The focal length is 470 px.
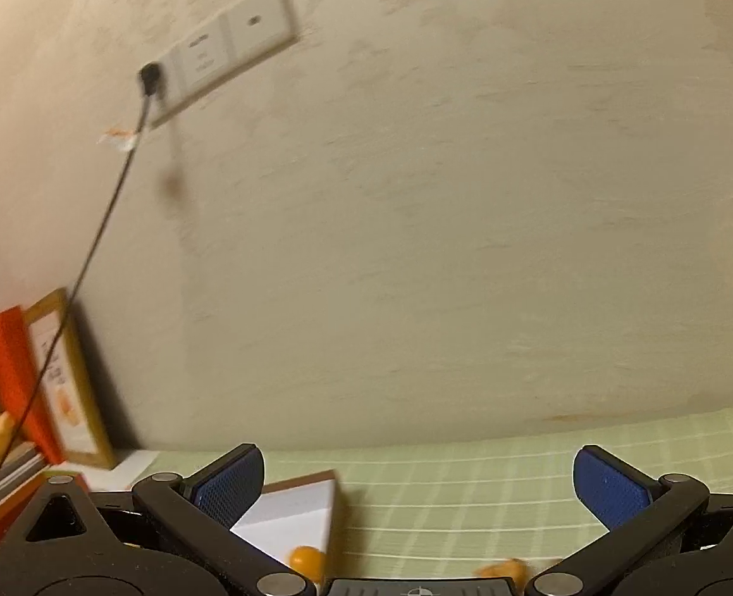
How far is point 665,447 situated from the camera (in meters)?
0.36

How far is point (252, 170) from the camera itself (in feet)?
1.79

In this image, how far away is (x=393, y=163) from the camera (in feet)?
1.56

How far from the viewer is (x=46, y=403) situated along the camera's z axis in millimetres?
874

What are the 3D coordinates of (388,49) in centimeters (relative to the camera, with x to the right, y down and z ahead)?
(1.6, -25.5, 43.9)

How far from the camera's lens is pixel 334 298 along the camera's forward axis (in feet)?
1.81

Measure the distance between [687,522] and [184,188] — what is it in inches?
25.33

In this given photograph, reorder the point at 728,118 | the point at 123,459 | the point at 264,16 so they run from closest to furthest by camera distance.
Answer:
the point at 728,118 → the point at 264,16 → the point at 123,459

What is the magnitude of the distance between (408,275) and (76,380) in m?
0.67

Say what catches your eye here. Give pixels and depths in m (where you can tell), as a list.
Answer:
- box (300, 511): 0.469 m
- cloth (502, 570)

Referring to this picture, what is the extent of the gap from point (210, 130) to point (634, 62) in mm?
485

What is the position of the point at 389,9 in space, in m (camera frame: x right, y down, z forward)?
(0.015, -0.298, 0.424)

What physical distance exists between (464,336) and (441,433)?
0.427ft

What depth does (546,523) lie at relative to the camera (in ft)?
1.12

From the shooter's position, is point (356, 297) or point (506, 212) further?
point (356, 297)

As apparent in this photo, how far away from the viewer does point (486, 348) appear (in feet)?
1.62

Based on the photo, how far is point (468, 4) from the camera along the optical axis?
39.2cm

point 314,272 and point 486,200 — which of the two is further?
point 314,272
